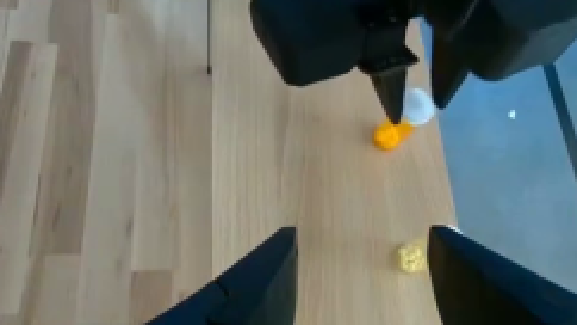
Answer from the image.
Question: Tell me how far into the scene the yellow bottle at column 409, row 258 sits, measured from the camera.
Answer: about 30.3 centimetres

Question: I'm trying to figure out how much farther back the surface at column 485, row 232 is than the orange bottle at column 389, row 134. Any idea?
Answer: about 113.4 centimetres

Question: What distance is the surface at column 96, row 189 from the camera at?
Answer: about 43.2 centimetres

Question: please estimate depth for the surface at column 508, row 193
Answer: about 155.1 centimetres

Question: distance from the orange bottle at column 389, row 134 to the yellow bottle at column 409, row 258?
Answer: about 9.9 centimetres

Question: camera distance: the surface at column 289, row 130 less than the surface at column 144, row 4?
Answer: yes

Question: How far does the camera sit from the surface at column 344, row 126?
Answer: about 34.3 centimetres

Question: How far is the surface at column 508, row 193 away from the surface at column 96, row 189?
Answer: about 154.6 centimetres

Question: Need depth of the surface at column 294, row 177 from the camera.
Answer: about 31.8 centimetres

